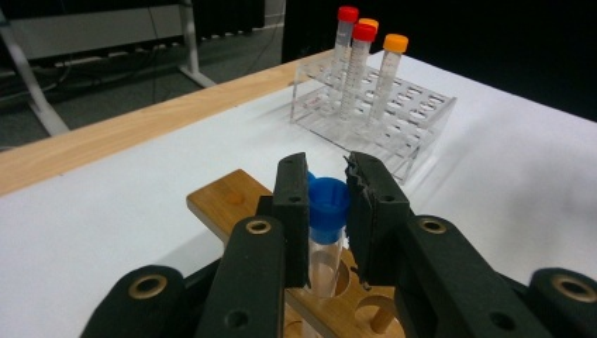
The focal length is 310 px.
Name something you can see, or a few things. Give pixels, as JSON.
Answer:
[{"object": "blue-capped clear tube", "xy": [328, 211]}]

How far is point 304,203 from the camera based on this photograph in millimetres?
75

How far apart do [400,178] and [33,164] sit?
0.370m

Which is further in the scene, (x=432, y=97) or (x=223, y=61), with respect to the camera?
(x=223, y=61)

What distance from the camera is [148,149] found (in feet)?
1.019

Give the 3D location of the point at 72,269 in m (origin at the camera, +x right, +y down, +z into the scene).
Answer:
(-0.154, 0.068, 0.206)

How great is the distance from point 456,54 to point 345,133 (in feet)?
2.587

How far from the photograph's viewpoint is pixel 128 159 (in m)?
0.296

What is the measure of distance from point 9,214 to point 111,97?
5.164 feet

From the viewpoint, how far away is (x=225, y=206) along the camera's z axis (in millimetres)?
151

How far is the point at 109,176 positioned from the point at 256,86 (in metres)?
0.277

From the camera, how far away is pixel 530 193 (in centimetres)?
32.2

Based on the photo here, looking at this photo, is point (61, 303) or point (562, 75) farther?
point (562, 75)

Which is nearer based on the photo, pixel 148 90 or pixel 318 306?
pixel 318 306

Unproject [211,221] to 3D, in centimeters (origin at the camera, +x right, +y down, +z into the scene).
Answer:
(-4.1, 2.5, 14.4)

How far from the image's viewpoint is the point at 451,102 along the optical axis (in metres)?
0.304

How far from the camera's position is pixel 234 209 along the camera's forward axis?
151 mm

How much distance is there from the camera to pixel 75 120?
138.3cm
